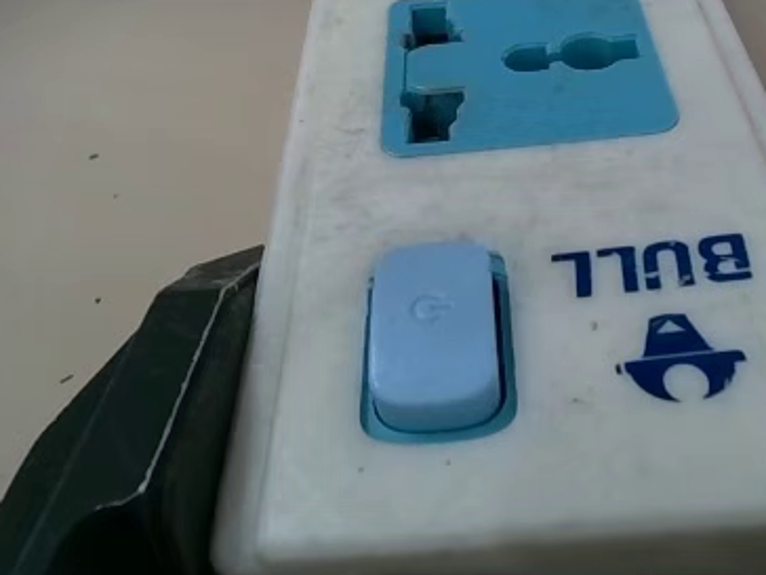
* **width of the pale blue switch in scene:** 1.0 cm
* **range to the pale blue switch:** 6.8 cm
